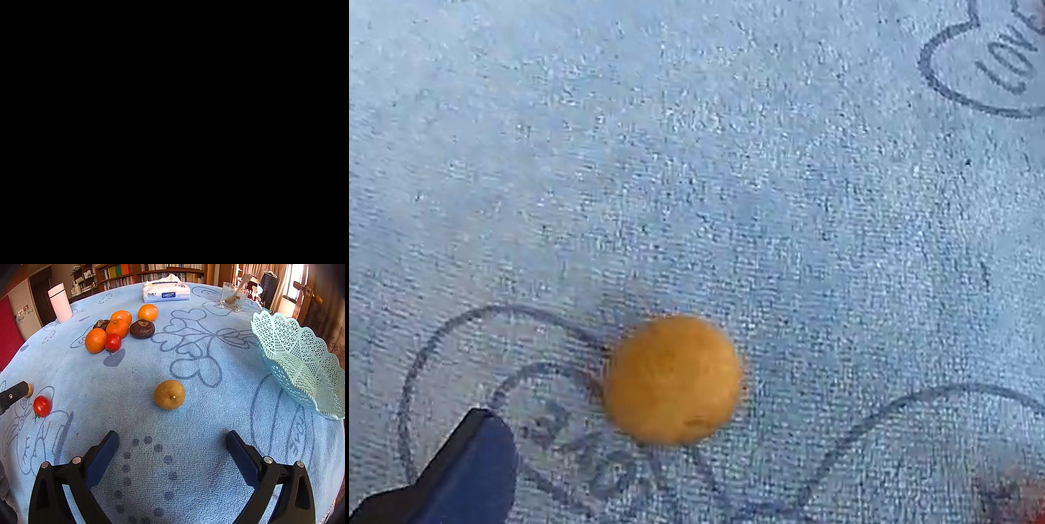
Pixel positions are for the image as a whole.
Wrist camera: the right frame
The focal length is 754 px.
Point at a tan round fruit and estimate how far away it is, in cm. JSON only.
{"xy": [672, 380], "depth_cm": 13.7}
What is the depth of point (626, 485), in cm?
14.1
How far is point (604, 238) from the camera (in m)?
0.178
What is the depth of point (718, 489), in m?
0.143
